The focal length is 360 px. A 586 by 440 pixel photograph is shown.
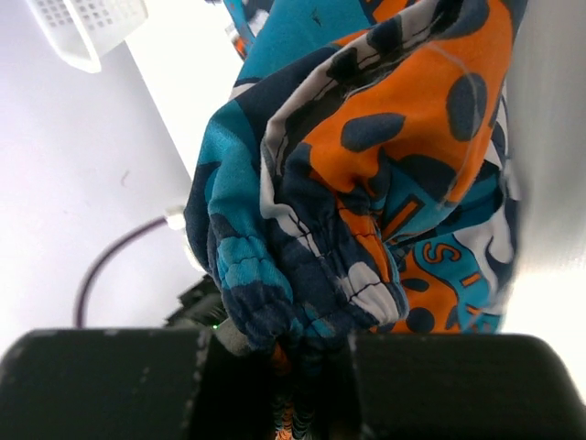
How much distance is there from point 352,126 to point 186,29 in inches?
18.60

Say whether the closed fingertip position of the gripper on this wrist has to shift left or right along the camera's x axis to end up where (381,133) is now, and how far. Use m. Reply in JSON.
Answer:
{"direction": "right", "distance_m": 0.024}

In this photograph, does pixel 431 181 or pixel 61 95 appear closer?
pixel 431 181

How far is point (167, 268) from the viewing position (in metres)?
0.92

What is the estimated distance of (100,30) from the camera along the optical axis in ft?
1.45

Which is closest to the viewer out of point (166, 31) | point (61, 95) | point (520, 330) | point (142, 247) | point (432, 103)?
point (432, 103)

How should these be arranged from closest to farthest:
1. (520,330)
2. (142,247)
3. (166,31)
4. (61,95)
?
(520,330)
(166,31)
(61,95)
(142,247)

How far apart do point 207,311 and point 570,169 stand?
340 mm

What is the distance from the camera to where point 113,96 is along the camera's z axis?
2.371 ft

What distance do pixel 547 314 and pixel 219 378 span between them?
0.37m

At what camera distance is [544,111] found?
20.7 cm

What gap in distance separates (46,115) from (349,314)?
2.682 feet

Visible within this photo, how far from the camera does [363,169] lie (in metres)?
0.10

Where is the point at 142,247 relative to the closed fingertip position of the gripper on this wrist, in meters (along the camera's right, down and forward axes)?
(-0.414, 0.061, 0.713)

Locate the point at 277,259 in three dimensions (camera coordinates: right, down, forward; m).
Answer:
(-0.007, 0.011, 0.089)

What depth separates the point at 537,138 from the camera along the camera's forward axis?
22.0 cm

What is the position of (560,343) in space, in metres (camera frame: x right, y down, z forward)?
(0.244, 0.121, 0.318)

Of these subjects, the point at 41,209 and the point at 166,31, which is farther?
the point at 41,209

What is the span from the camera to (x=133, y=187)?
2.649 feet

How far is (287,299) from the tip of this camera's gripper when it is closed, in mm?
70

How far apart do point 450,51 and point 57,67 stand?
0.80 metres

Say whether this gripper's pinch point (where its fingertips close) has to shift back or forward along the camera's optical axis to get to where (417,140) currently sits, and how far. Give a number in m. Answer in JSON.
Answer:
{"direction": "back", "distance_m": 0.046}

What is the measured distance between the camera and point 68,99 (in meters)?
0.67

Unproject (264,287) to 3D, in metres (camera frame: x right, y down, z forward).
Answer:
(-0.009, 0.016, 0.079)

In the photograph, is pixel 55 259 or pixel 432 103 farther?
pixel 55 259

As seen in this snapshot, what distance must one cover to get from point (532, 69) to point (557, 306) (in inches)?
8.32

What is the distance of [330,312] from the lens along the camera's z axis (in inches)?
3.16
